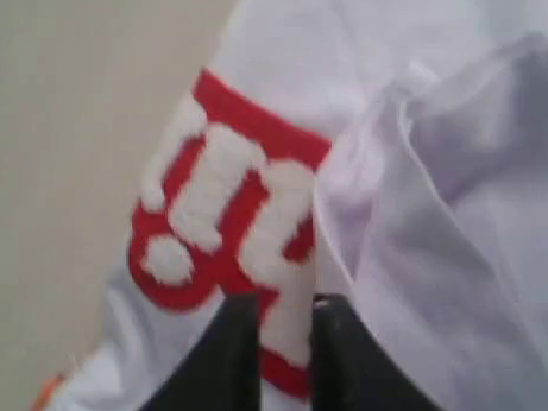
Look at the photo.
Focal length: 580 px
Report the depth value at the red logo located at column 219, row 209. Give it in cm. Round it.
20 centimeters
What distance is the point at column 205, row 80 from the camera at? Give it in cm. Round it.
21 centimeters
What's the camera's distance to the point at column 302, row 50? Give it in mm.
223 millimeters
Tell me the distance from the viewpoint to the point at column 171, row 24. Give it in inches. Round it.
10 inches
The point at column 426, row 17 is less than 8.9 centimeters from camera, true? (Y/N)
N
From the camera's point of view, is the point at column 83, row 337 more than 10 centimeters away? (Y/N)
Y
